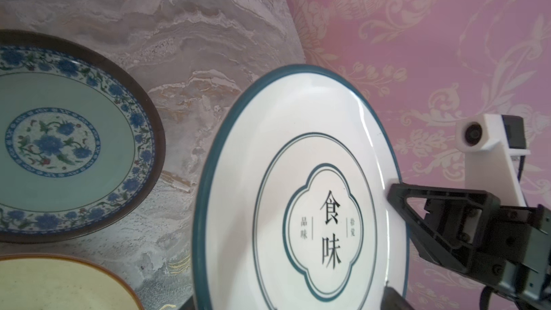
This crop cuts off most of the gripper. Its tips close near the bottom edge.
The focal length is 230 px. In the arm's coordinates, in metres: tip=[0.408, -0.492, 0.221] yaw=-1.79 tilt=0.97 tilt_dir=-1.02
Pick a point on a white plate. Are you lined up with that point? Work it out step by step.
White plate: pixel (299, 240)
Where the gripper would land if it went straight down: (271, 293)
Offset right in the picture ≈ 0.021 m
Offset up in the picture ≈ 0.019 m
Picture right, in the arm's axes = (cos(yaw), sin(yaw)) = (cos(-1.79), sin(-1.79)) = (-0.217, -0.976)
Picture up, in the arm's axes = (-sin(yaw), cos(yaw)) = (0.976, -0.217)
Move = offset right · picture right + offset up · picture up = 0.021 · (-0.217, -0.976) + 0.019 · (0.976, -0.217) = (0.014, -0.025) m
Target = tip + move = (0.408, -0.492) + (0.014, -0.025) = (0.422, -0.517) m
Length of the move = √(0.014² + (-0.025)²) = 0.029 m
Lined up (within 0.02 m)? 0.029 ≥ 0.02, so no
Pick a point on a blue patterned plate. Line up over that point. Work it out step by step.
Blue patterned plate: pixel (68, 135)
Where the gripper would land if it went straight down: (271, 293)
Offset right in the picture ≈ -0.067 m
Offset up in the picture ≈ 0.093 m
Picture right, in the arm's axes = (cos(yaw), sin(yaw)) = (cos(-1.79), sin(-1.79)) = (-0.217, -0.976)
Picture up, in the arm's axes = (-sin(yaw), cos(yaw)) = (0.976, -0.217)
Move = offset right · picture right + offset up · picture up = -0.067 · (-0.217, -0.976) + 0.093 · (0.976, -0.217) = (0.105, 0.045) m
Target = tip + move = (0.408, -0.492) + (0.105, 0.045) = (0.513, -0.447) m
Length of the move = √(0.105² + 0.045²) = 0.114 m
Lined up before the move (within 0.02 m)? 0.114 ≥ 0.02, so no
